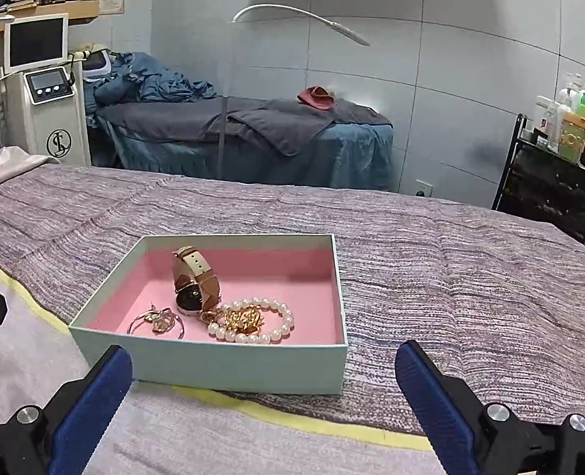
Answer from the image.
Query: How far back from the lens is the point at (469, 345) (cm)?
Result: 23.9cm
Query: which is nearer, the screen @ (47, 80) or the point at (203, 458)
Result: the point at (203, 458)
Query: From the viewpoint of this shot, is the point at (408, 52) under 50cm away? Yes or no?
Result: no
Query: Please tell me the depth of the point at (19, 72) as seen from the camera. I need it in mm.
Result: 934mm
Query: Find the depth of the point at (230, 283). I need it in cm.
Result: 32.4cm
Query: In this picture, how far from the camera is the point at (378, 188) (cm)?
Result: 120.6cm
